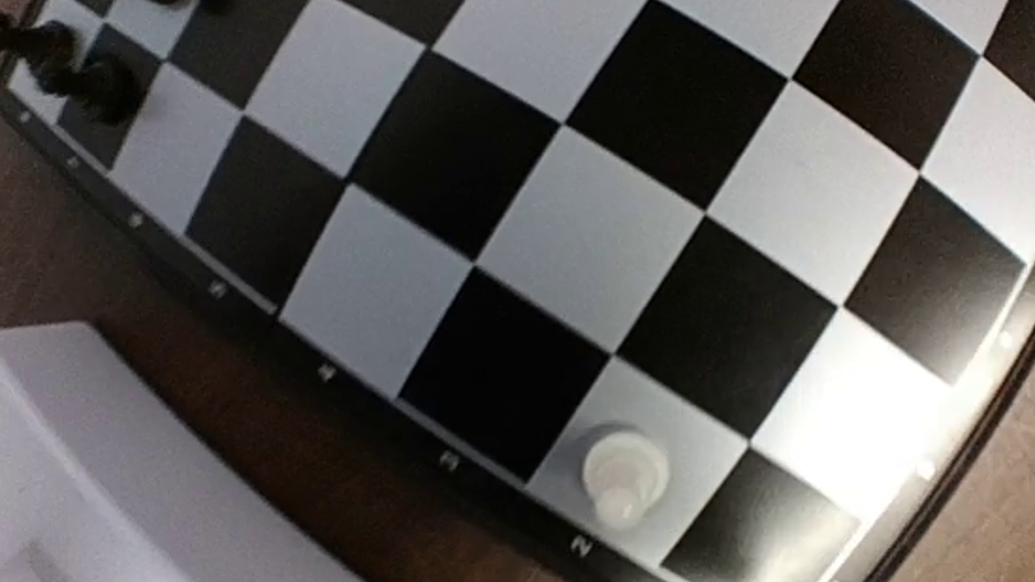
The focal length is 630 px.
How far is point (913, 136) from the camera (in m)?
0.109
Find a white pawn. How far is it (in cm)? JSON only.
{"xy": [625, 471], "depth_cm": 11.6}
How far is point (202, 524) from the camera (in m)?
0.121
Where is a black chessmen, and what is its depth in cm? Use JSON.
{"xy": [102, 85], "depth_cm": 11.8}
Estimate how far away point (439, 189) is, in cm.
11.9
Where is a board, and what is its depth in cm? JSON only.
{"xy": [725, 157], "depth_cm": 11.3}
